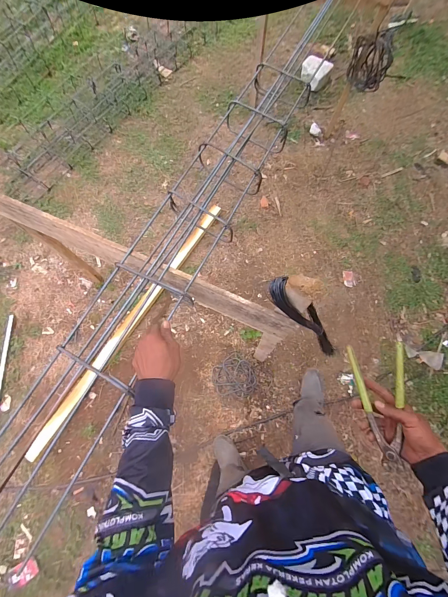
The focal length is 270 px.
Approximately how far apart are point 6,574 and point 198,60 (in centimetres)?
307.6

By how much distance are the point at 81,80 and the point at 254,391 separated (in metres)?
2.28

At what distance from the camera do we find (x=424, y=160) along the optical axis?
1.76 m

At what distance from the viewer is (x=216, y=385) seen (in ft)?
4.33

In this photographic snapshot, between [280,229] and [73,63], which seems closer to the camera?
[280,229]

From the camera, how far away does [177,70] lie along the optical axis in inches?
75.41

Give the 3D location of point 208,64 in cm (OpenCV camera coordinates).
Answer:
(-11.0, -170.7, 195.1)

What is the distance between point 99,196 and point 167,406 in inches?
63.43

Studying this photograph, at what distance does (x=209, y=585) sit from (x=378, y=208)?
191.8 centimetres

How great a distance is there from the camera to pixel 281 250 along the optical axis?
1555 mm

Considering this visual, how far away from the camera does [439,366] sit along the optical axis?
1394 mm

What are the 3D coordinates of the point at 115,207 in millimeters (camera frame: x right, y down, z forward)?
(-654, -547, 1615)

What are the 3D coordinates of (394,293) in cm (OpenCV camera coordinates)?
(95.5, -2.8, 149.9)

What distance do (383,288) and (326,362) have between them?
1.783 feet

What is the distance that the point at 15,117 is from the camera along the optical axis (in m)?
1.76

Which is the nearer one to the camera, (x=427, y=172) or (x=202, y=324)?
(x=202, y=324)

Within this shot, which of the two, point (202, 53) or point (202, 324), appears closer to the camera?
point (202, 324)

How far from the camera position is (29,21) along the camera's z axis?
1846 mm

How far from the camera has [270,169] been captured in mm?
1728

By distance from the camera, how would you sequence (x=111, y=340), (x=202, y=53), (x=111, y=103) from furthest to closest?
1. (x=202, y=53)
2. (x=111, y=103)
3. (x=111, y=340)

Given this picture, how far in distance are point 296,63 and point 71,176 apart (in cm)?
191.8

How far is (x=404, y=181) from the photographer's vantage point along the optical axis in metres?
1.72

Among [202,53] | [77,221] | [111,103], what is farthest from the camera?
[202,53]
